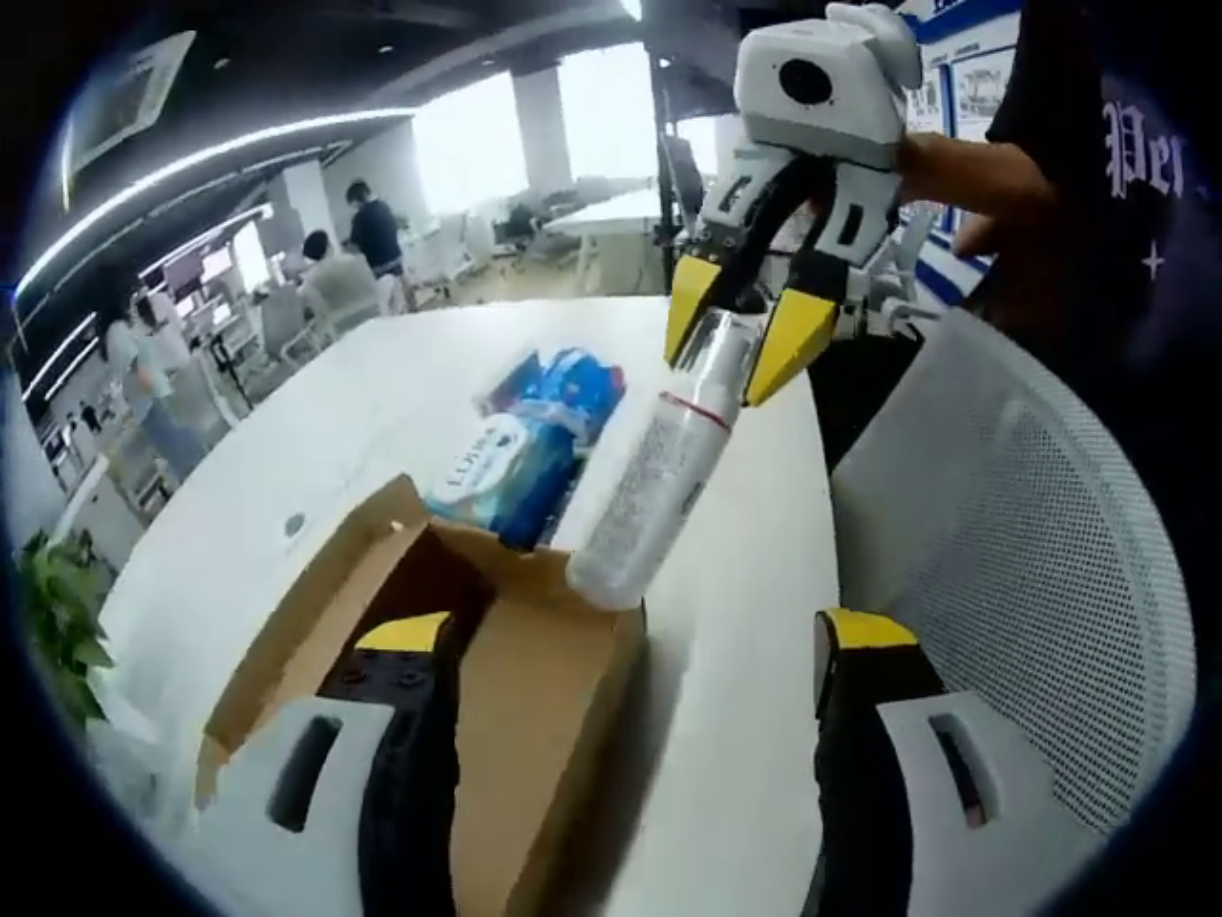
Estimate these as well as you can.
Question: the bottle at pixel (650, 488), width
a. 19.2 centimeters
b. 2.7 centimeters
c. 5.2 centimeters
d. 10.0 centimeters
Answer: b. 2.7 centimeters

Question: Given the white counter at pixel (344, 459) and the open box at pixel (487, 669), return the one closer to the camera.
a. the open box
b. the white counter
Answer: a. the open box

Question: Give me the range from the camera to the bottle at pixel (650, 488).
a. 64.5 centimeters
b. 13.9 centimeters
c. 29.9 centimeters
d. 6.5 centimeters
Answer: b. 13.9 centimeters

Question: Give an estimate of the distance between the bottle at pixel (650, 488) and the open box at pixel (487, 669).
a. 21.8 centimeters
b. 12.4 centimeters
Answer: a. 21.8 centimeters

